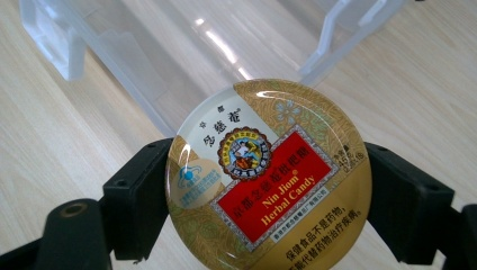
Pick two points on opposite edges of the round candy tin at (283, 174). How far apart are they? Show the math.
Real size ≈ 5.9 cm
Edge pixels: (167, 174), (370, 174)
Size in the image = 370 - 167 = 203 px
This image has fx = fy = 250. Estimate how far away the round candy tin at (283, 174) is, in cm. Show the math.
Depth = focal length * real size / size in the image = 250 * 5.9 / 203 = 7.3 cm
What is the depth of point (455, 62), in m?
0.259
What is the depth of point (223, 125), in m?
0.073
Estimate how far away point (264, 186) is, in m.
0.071
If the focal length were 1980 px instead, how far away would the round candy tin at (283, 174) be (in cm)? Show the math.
Depth = focal length * real size / size in the image = 1980 * 5.9 / 203 = 57.5 cm
